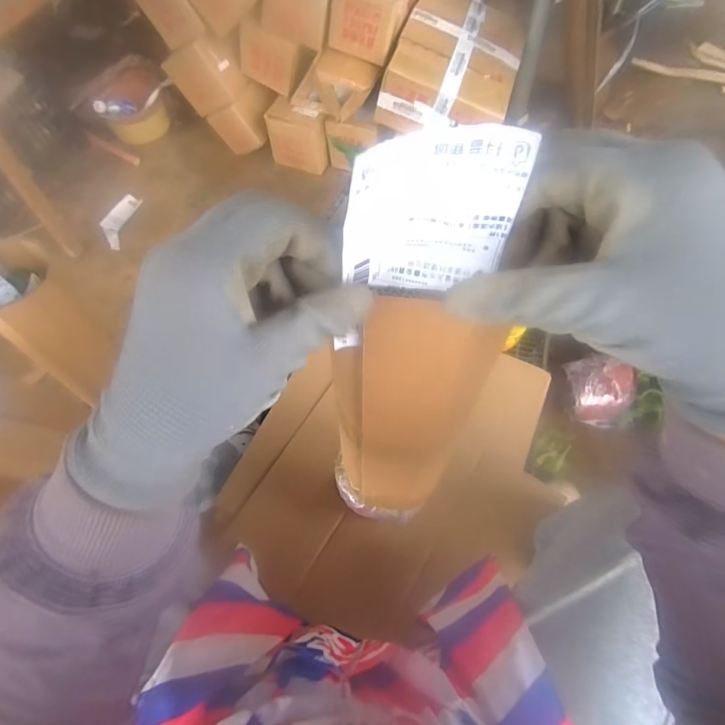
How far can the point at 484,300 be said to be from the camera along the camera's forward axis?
0.162m

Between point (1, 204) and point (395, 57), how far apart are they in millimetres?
1221

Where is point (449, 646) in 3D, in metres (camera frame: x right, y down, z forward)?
(0.086, 0.281, 0.437)

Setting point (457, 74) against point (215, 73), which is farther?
point (215, 73)

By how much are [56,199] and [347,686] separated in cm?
150.0

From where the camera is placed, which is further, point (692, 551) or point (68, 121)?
point (68, 121)

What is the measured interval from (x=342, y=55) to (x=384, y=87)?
0.129 m

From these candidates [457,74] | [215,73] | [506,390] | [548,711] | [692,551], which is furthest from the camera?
[215,73]

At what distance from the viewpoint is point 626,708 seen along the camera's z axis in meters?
0.364

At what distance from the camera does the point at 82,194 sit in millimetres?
1336

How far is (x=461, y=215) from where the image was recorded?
0.179 meters

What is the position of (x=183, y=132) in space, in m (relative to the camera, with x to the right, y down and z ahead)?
(-0.591, -0.758, 1.396)

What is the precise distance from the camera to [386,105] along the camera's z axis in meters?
1.137

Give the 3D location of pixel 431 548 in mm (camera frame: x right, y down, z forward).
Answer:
(98, 267, 629)

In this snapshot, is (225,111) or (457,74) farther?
(225,111)

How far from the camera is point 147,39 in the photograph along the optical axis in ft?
3.823

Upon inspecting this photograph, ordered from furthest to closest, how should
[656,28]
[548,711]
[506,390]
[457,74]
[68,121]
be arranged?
1. [656,28]
2. [68,121]
3. [457,74]
4. [506,390]
5. [548,711]

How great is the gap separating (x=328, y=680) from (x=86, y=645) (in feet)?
0.903

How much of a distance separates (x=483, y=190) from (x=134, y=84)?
1.534 metres

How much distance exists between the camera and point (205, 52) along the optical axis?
116.7cm

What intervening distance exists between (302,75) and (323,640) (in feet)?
4.148

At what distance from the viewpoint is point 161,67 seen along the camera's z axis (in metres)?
1.203

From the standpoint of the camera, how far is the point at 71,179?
4.272 feet
